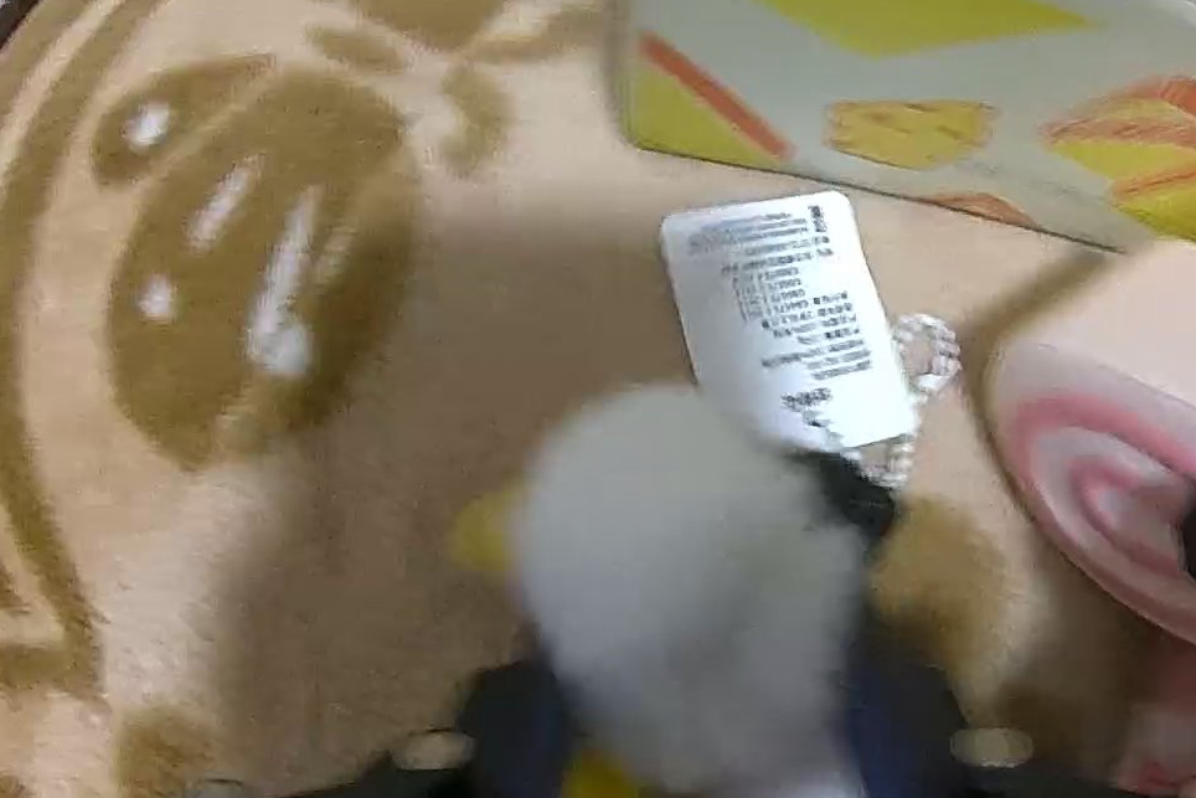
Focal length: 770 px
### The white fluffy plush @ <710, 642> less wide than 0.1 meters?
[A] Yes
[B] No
[A] Yes

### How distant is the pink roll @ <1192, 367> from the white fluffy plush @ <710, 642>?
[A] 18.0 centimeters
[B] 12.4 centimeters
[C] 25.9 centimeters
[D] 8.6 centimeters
[D] 8.6 centimeters

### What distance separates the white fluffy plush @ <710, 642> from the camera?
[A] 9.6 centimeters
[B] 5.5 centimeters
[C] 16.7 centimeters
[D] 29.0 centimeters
[A] 9.6 centimeters

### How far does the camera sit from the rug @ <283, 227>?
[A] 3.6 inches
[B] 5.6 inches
[B] 5.6 inches

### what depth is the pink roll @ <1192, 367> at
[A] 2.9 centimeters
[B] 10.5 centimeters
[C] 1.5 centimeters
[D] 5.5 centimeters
[B] 10.5 centimeters

